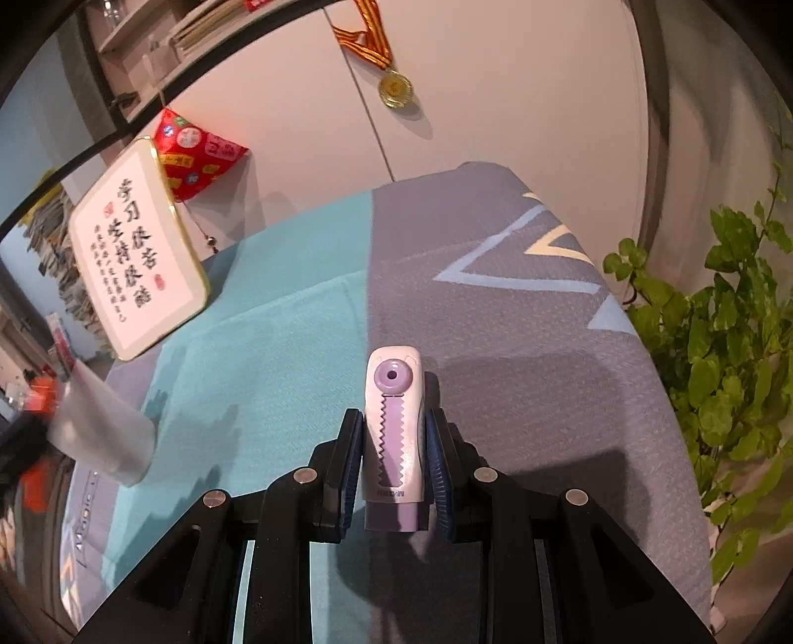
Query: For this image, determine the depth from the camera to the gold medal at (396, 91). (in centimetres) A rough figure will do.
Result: 36
